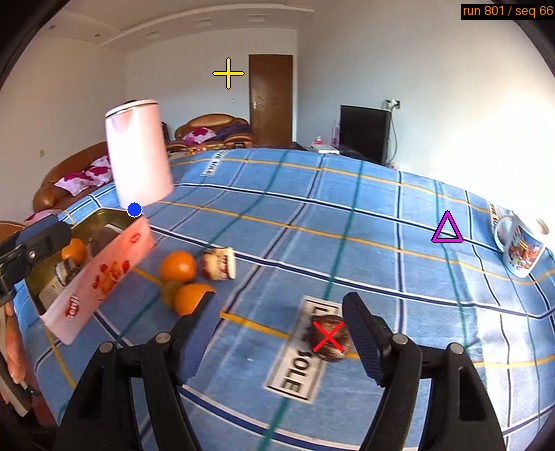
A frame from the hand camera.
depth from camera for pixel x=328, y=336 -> About 5.5 inches from the camera.
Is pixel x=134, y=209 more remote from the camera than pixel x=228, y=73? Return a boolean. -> False
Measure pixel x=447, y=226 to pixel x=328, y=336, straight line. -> Straight line: 12.0 inches.
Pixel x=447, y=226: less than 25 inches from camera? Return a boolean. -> True
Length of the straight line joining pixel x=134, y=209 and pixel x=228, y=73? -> Approximately 164.8 inches.
